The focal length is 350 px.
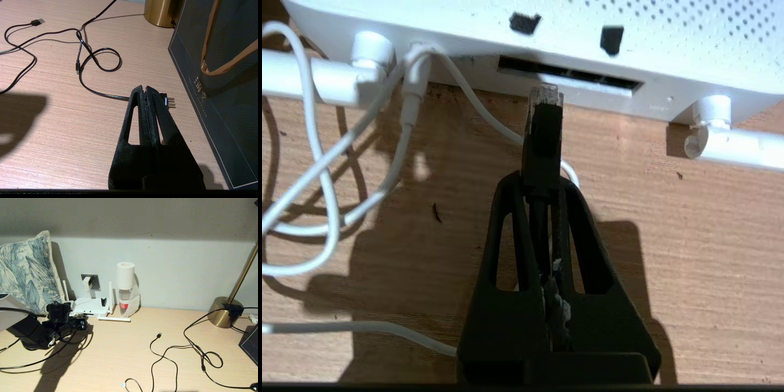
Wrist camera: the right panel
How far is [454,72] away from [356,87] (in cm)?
3.7

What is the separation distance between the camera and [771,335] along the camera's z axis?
0.153m

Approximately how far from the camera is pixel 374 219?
0.437ft

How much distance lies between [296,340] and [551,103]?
12.1 cm

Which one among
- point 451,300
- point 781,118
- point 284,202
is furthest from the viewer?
point 781,118

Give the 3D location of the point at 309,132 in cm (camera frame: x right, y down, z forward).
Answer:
(-6.8, -2.0, 10.8)

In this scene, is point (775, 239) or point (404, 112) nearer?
point (404, 112)

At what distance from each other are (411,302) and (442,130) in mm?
70

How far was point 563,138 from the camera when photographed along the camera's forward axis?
157 millimetres

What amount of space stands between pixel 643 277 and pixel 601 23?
0.100 meters

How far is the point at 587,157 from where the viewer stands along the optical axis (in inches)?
6.17

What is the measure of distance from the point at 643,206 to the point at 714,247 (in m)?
0.037

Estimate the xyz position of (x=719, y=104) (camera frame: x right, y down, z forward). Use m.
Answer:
(0.077, -0.036, 0.141)

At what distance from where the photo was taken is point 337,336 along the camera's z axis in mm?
121

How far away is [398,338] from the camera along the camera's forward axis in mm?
125

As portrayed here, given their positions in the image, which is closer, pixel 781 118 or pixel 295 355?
pixel 295 355

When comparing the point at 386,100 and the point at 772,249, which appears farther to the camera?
the point at 772,249

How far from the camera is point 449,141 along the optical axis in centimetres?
14.7

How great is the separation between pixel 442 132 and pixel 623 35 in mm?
79

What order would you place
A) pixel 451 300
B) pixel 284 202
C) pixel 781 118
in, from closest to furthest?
pixel 284 202
pixel 451 300
pixel 781 118

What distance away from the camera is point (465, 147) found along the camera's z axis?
147 millimetres

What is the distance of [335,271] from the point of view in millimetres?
126

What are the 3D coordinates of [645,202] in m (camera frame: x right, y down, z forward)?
(0.054, 0.003, 0.157)
